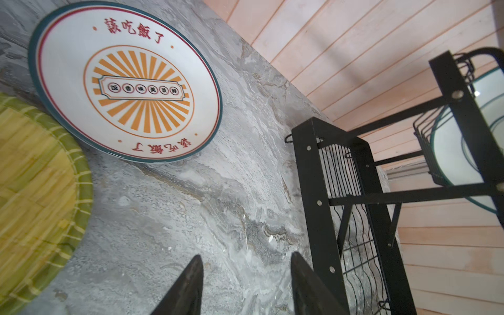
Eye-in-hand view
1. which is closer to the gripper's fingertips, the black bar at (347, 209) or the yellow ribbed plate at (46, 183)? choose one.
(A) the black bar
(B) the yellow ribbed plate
B
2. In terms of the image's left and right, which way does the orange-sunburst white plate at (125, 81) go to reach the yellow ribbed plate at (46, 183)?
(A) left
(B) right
A
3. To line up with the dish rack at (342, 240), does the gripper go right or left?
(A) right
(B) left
A
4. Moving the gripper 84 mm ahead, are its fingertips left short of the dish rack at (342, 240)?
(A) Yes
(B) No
A
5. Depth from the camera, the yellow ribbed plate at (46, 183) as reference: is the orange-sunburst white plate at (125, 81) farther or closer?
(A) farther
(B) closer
A
